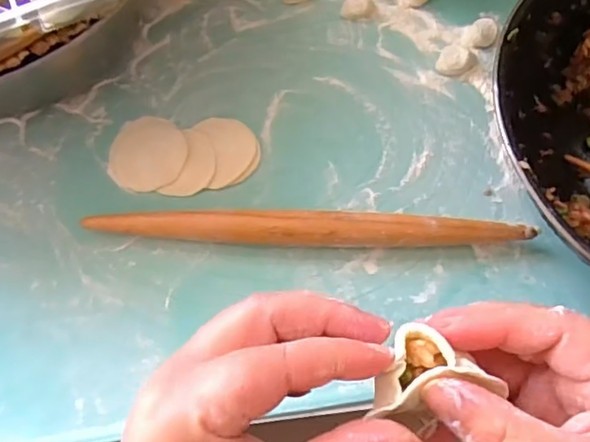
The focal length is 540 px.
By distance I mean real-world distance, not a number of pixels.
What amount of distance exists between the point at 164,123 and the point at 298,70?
0.123 meters

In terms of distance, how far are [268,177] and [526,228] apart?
7.66 inches

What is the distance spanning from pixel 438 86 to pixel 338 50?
0.093 m

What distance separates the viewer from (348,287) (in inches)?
15.45

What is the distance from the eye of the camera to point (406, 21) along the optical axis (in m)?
0.487

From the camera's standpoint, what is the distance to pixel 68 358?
1.232ft

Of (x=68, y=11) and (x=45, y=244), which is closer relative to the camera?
(x=68, y=11)

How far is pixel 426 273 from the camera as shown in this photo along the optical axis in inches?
15.51

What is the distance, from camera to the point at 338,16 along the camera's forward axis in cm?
49.0

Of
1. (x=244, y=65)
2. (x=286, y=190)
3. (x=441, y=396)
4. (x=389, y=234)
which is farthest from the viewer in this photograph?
(x=244, y=65)

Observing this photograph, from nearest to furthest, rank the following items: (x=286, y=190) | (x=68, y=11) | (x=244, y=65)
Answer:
(x=68, y=11), (x=286, y=190), (x=244, y=65)

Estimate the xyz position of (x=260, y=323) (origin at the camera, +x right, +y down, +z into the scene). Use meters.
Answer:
(-0.012, 0.035, 0.183)

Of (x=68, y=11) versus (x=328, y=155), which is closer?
(x=68, y=11)

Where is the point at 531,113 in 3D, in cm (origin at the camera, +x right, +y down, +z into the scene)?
(18.3, -8.3, 42.0)

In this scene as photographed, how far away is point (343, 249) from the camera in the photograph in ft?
1.322

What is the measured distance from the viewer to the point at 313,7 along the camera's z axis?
1.625 ft

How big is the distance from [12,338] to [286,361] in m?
0.299

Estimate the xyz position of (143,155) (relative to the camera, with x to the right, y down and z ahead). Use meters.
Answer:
(-0.122, -0.053, 0.436)

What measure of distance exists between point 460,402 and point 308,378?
5.1cm

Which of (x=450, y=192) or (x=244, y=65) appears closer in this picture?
(x=450, y=192)

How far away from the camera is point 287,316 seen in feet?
0.607

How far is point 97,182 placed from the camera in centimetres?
43.2
